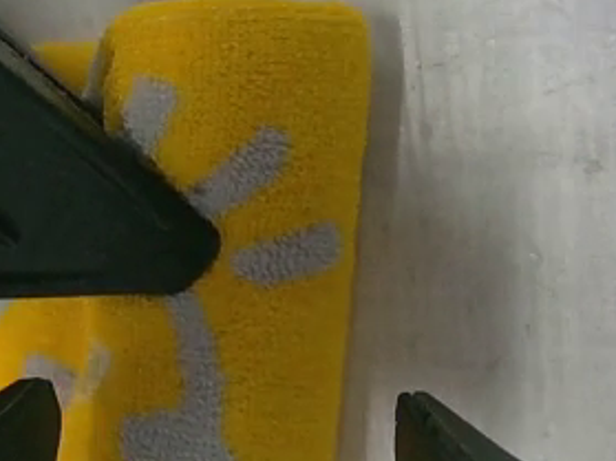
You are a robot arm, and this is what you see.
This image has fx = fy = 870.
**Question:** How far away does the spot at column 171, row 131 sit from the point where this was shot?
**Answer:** Close to 0.160 meters.

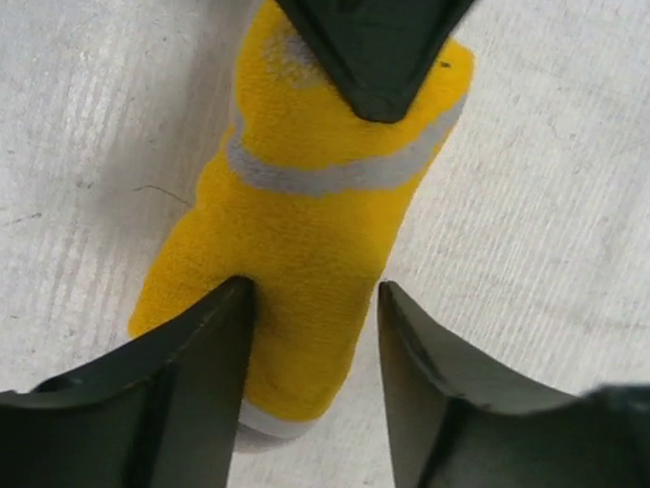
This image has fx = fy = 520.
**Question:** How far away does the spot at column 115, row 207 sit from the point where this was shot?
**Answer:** Close to 0.163 meters.

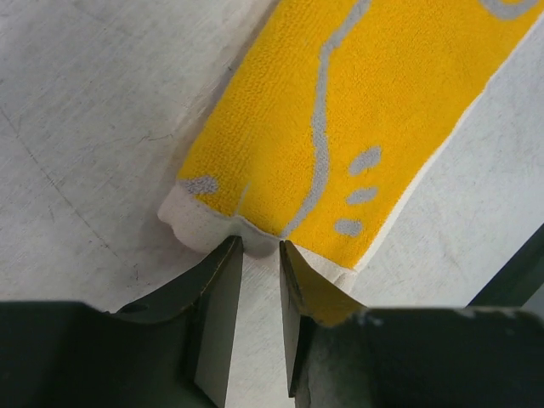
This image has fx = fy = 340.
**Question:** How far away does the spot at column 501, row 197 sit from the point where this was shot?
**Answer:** Close to 0.261 meters.

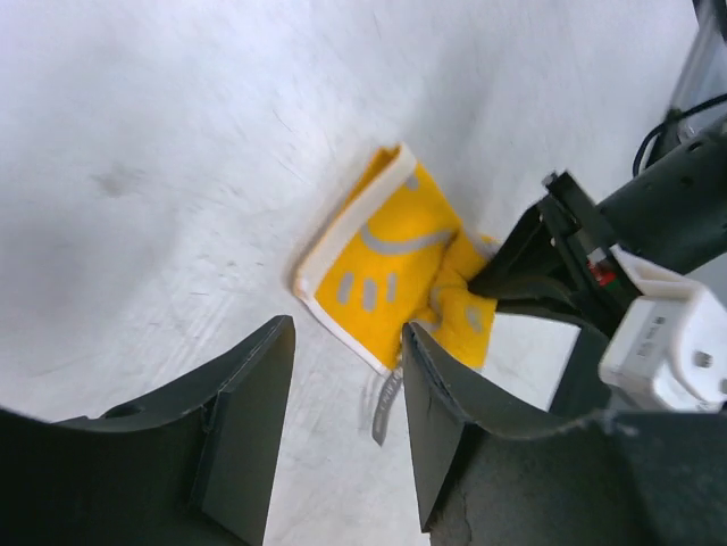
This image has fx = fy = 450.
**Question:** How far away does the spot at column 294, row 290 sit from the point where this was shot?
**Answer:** Close to 0.268 meters.

